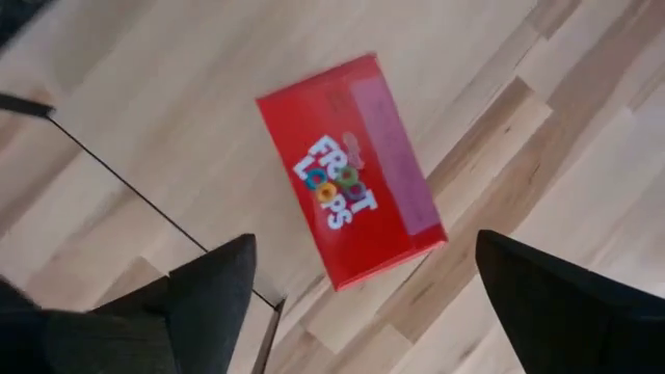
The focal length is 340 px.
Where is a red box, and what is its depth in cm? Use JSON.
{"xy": [330, 117], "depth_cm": 11.2}
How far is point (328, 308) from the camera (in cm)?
28.2
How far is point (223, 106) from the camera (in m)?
0.23
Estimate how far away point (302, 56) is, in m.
0.24
